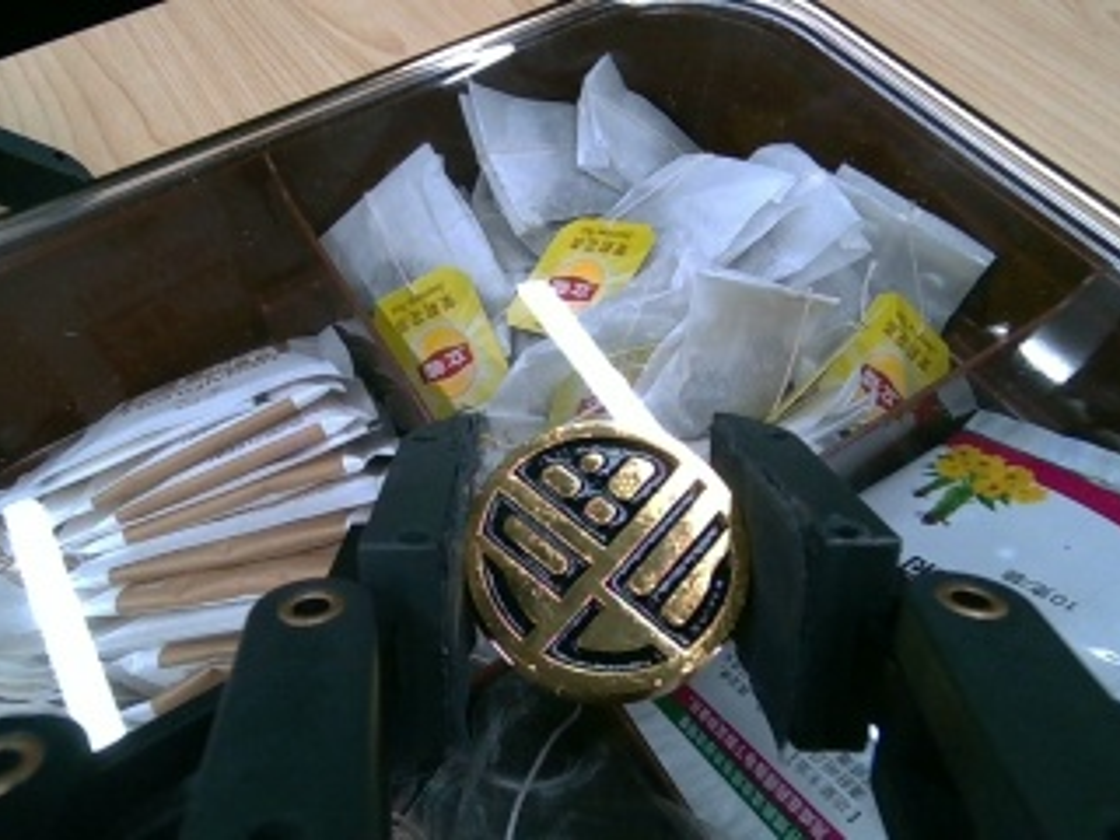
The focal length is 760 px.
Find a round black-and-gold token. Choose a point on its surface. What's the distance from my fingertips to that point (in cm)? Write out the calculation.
Where the fingertips would meet: pixel (587, 464), depth ≈ 11.2 cm
Round black-and-gold token: pixel (607, 572), depth ≈ 8.4 cm
Forward = object depth - fingertip depth = 8.4 - 11.2 = -2.8 cm
Right of the fingertips ≈ 0.0 cm
Down from the fingertips ≈ 1.0 cm
Straight-line distance = sqrt(forward^2 + right^2 + down^2) = sqrt((-2.8)^2 + 0.0^2 + 1.0^2) = 3.0 cm
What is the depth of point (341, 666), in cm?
6.1
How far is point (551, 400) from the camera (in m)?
0.15
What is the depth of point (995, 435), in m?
0.16
